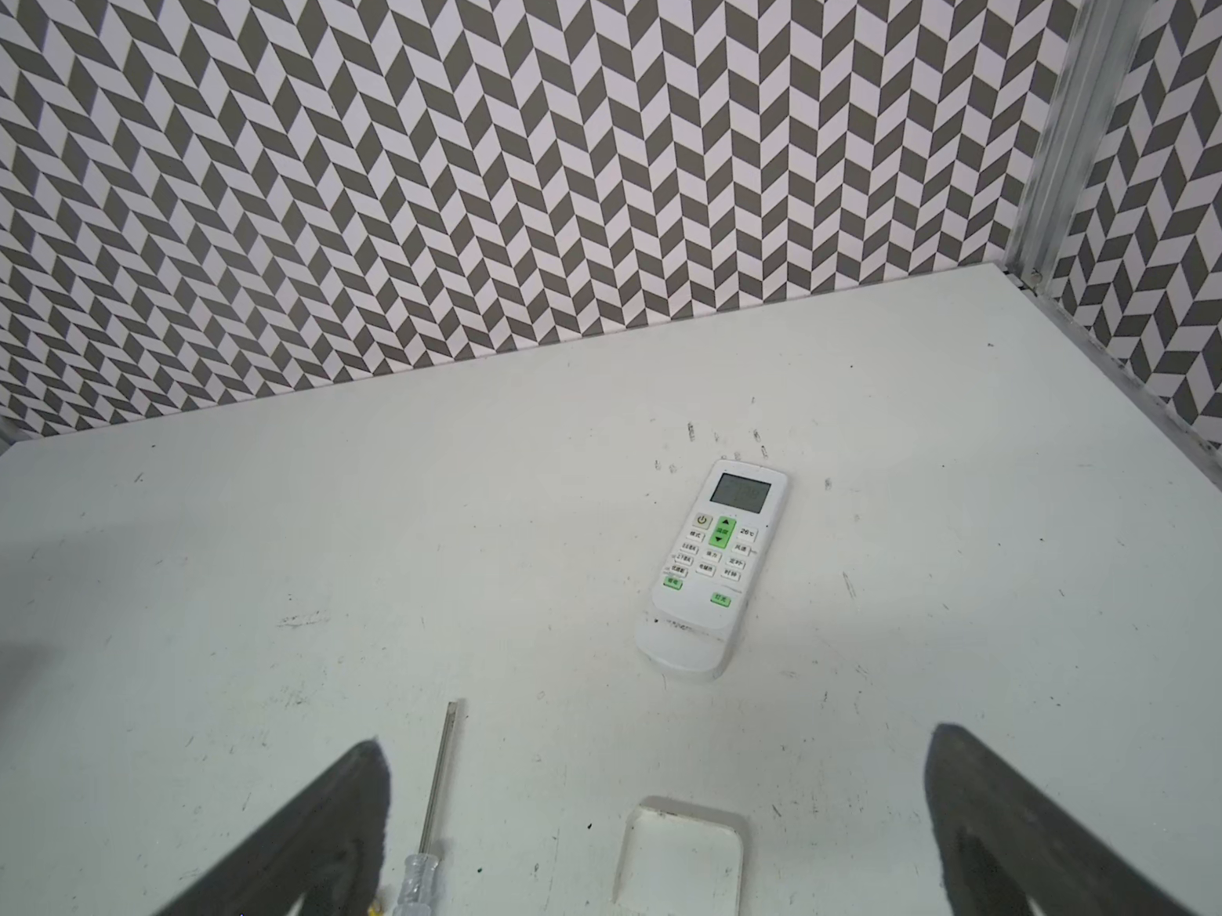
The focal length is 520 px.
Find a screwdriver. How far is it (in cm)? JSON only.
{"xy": [432, 797], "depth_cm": 27.2}
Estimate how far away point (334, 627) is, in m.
0.359
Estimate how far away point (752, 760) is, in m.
0.257
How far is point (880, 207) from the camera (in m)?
0.485
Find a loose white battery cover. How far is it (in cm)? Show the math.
Position in the image: (681, 859)
Edge pixels: (621, 853), (744, 867)
Apparent size = √((744 − 621)² + (867 − 853)²) = 124 px
True size ≈ 5.5 cm
Distance from the camera = focal length × true size ÷ apparent size = 520 × 5.5 ÷ 124 = 23.1 cm
